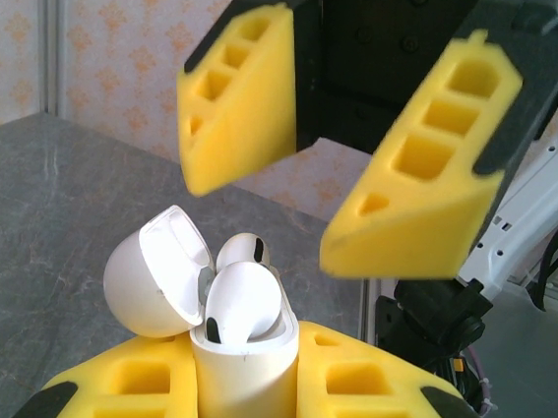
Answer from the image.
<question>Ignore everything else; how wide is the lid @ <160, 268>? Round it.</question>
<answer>2 centimetres.</answer>
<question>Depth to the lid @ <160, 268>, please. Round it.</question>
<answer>7 centimetres.</answer>
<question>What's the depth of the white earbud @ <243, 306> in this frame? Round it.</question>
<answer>7 centimetres.</answer>
